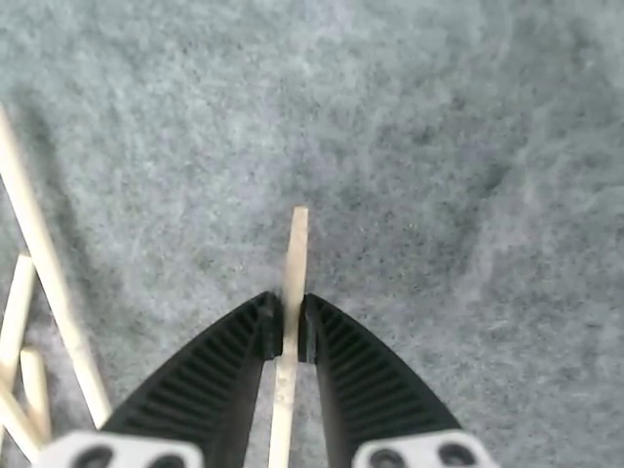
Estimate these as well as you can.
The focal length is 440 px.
The chopstick seen at (x=295, y=244) lies at roughly 12.5 centimeters from the camera.
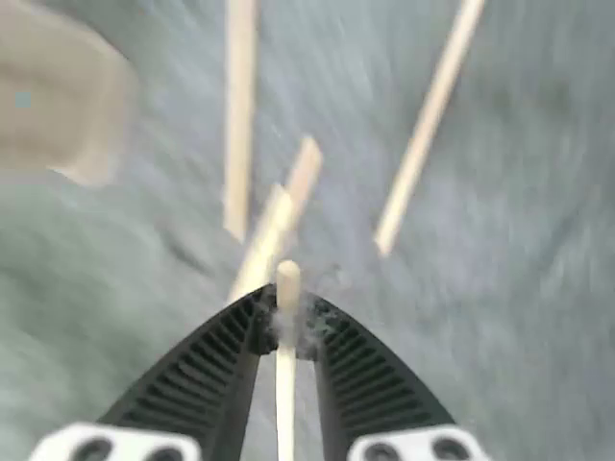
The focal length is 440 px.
The single chopstick seen at (x=241, y=115) lies at roughly 24.7 centimeters from the camera.
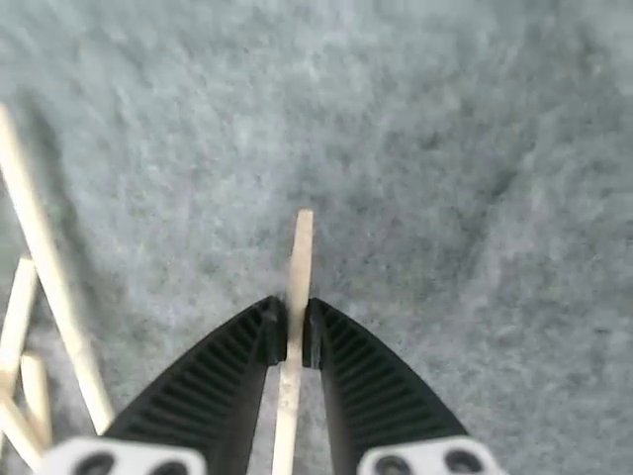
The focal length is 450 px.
The single held chopstick seen at (x=299, y=246) lies at roughly 12.4 centimeters from the camera.
